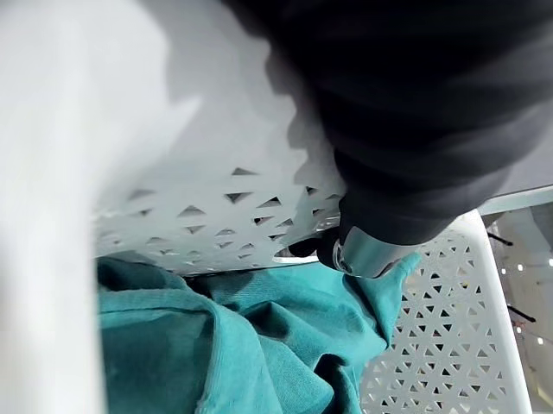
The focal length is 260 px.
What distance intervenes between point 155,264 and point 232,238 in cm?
3.4

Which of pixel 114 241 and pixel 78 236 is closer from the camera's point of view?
pixel 78 236

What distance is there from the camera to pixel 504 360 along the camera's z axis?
18.2 cm

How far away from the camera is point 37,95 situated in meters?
0.04

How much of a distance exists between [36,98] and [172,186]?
27 mm

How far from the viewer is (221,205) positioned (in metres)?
0.07

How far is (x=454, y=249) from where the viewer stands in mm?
205

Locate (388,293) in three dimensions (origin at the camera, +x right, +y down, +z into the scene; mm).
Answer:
(69, 51, 172)

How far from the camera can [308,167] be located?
67mm

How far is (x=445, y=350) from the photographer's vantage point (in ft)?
0.66

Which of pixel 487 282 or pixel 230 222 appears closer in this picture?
pixel 230 222

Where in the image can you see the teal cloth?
[216, 344]

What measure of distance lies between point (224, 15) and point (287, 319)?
0.380ft

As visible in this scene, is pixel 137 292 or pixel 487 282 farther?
pixel 487 282

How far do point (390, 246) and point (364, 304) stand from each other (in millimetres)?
102

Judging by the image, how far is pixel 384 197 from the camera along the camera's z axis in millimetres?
65

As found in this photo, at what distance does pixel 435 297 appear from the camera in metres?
0.21

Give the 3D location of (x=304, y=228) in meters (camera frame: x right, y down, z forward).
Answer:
(0.008, 0.005, 0.097)
